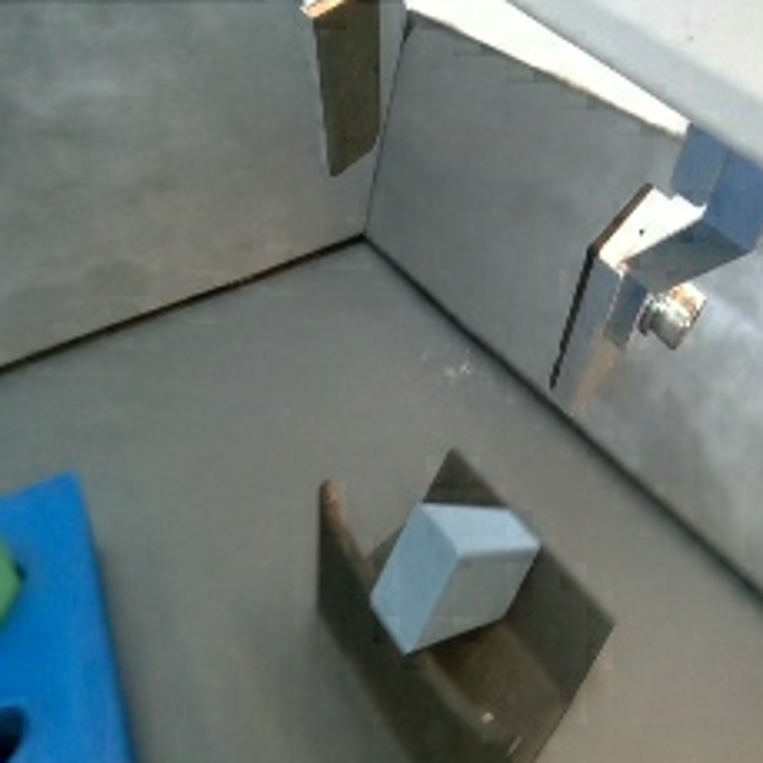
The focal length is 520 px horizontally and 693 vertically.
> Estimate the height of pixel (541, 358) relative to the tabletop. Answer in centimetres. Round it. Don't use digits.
Two centimetres.
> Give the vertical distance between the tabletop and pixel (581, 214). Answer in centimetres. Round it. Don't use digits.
Nine centimetres.
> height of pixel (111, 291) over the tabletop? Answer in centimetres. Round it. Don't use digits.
Two centimetres.
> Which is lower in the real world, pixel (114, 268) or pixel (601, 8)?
Pixel (114, 268).
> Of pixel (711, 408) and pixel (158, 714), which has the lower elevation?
Pixel (158, 714).
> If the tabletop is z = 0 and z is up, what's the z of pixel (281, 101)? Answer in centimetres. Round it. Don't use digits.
Ten centimetres.
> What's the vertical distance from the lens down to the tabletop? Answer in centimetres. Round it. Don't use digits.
Twenty-six centimetres.
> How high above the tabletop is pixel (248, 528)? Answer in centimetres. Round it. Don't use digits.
Zero centimetres.
